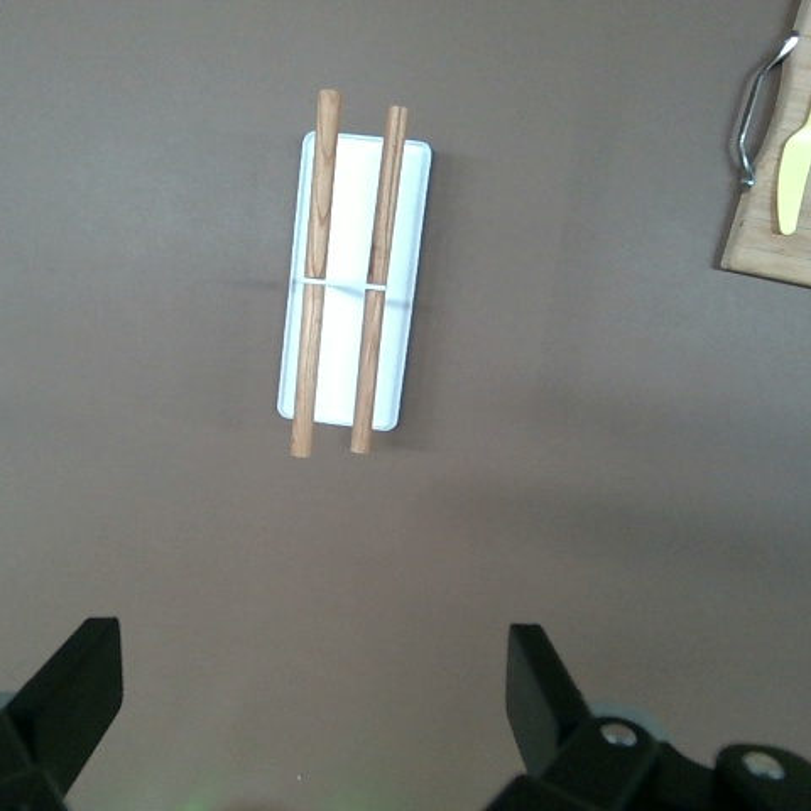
The end effector reaches the white tray near (357, 151) with its fingertips after moving 10 millimetres right, 237 millimetres up and 374 millimetres forward.
